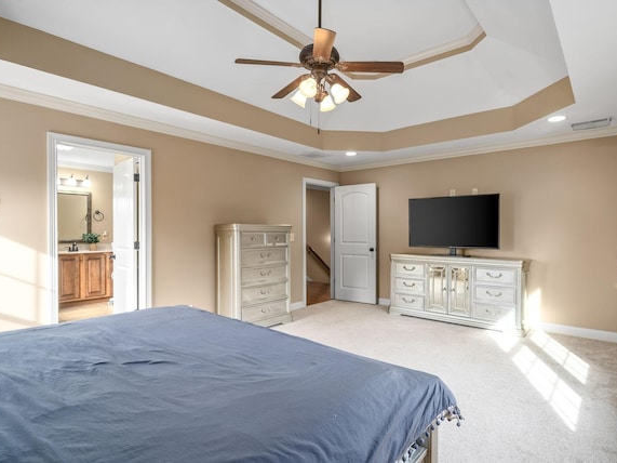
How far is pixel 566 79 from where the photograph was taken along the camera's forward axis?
130 inches

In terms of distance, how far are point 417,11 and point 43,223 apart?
3869 millimetres

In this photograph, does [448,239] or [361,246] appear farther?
[361,246]

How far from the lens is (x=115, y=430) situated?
0.99 m

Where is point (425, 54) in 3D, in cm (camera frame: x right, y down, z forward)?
(131, -197, 392)

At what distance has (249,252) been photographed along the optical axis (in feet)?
14.7

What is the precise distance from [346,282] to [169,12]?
4776 millimetres

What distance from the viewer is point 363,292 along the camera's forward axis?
244 inches

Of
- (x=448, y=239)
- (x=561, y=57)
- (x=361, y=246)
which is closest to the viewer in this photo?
(x=561, y=57)

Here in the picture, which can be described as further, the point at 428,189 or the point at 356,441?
the point at 428,189

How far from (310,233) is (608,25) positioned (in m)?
7.25

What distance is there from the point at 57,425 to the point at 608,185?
17.5 ft

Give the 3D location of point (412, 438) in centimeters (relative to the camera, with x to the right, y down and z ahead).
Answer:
(37, 74, 126)

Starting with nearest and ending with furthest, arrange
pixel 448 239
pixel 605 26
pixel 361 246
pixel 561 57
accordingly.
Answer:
pixel 605 26 → pixel 561 57 → pixel 448 239 → pixel 361 246

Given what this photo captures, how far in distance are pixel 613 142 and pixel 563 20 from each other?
9.61 ft

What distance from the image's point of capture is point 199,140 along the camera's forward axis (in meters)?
4.47

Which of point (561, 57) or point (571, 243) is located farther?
point (571, 243)

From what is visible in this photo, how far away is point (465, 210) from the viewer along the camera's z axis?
4959 millimetres

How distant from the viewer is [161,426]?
1.00 metres

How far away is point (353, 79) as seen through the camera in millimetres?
4454

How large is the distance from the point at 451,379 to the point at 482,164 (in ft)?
10.8

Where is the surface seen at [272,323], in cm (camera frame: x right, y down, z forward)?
(-46, 122, 472)

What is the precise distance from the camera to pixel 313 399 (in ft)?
3.72
